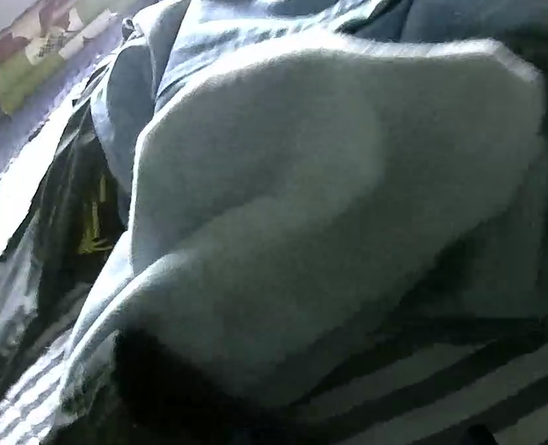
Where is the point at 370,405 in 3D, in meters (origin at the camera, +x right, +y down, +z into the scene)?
(0.034, 0.065, 0.131)

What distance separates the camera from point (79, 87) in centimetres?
67.3

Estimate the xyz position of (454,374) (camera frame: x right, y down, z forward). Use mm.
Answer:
(62, 52, 123)

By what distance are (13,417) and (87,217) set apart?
0.615ft

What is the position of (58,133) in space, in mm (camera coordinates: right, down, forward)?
(-337, -156, 560)

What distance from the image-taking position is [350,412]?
0.437 ft

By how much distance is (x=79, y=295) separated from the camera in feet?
0.948

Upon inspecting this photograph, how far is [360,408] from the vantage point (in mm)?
132

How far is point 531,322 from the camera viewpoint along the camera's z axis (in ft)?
0.373

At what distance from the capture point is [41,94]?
38.44 inches

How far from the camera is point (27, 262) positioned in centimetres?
36.3

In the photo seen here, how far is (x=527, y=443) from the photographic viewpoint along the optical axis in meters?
0.097

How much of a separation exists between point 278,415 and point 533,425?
9.7 centimetres

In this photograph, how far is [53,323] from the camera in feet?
0.963
